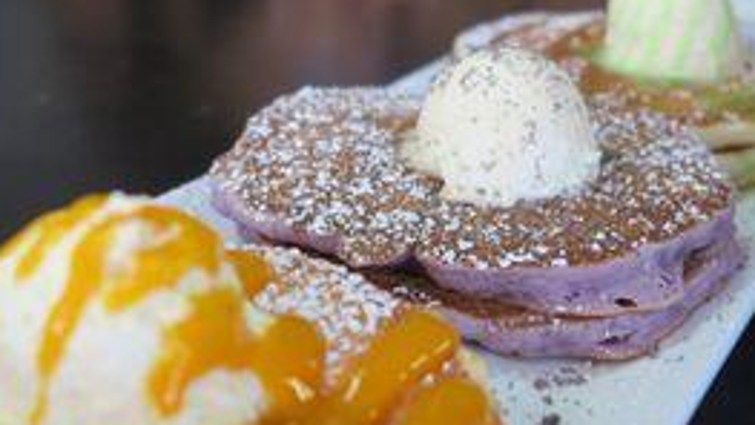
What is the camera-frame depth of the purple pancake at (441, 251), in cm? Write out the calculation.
Edges: (218, 208), (740, 238)
Physical size parallel to the image plane ≈ 12.8 cm
Apparent size = sqrt((740 - 218)^2 + (238 - 208)^2) = 523 px
Focal length ≈ 1370 px
Depth = focal length * physical size / apparent size = 1370 * 12.8 / 523 = 33.5 cm
